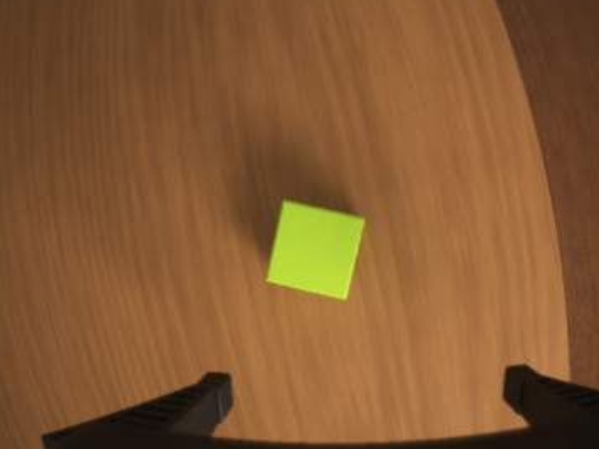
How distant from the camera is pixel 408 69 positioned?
188mm

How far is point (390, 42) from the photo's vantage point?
0.189 m

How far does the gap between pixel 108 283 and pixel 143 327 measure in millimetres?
32

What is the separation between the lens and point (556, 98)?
0.762 metres

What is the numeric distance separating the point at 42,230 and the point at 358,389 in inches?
8.21

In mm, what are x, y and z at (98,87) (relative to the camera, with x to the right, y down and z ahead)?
(-122, -81, 208)

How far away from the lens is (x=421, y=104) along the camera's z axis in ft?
0.615

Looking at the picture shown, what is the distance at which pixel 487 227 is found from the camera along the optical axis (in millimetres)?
185

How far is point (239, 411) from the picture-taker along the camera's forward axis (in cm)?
20.1

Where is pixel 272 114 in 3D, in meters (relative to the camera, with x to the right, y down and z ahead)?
(-0.014, -0.056, 0.196)

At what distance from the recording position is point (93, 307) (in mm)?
210

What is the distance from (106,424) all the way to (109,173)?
17.3cm

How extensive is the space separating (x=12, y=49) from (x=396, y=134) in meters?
0.273

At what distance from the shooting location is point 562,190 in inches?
30.13

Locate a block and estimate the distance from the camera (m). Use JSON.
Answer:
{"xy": [314, 248], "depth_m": 0.167}
